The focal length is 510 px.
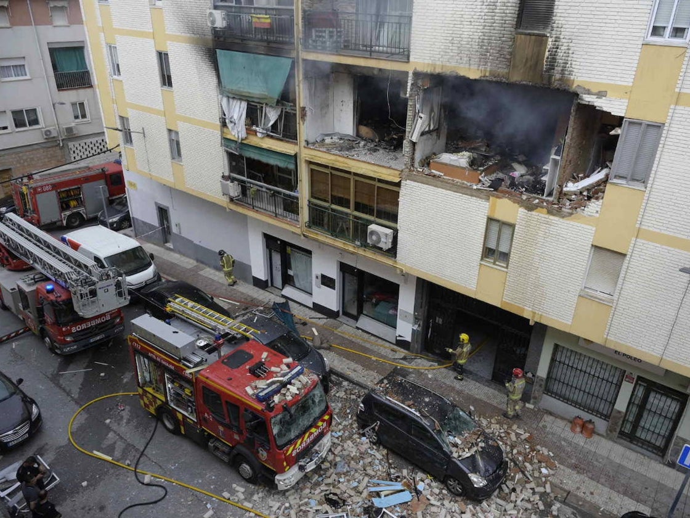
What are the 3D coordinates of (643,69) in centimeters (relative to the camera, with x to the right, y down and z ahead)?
(529, -336, 894)

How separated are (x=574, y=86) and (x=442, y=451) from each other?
8.03m

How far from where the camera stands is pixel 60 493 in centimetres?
1149

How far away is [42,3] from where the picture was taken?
93.5 feet

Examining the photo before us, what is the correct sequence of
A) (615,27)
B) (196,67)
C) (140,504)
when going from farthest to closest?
1. (196,67)
2. (140,504)
3. (615,27)

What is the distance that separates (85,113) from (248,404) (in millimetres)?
28254

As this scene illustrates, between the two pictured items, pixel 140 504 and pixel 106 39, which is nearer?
pixel 140 504

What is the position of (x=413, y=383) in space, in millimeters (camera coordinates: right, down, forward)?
(1720, 3121, 12679)

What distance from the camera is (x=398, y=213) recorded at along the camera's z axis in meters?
13.6

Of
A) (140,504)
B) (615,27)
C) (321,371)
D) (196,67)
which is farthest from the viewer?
(196,67)

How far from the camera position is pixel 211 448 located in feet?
38.8

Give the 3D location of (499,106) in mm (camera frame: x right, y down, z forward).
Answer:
(4100, -4048, 13437)

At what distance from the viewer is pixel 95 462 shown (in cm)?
1228

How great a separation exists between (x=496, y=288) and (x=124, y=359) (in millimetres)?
11462

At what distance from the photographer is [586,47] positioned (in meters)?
9.45

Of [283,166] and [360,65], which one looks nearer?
[360,65]

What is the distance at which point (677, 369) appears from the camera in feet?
33.7

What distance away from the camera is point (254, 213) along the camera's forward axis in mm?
17297

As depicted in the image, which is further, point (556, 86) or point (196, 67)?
point (196, 67)

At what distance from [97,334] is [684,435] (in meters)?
16.0

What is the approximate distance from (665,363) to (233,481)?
971cm

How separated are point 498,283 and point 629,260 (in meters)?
2.97

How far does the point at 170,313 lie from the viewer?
14409 mm
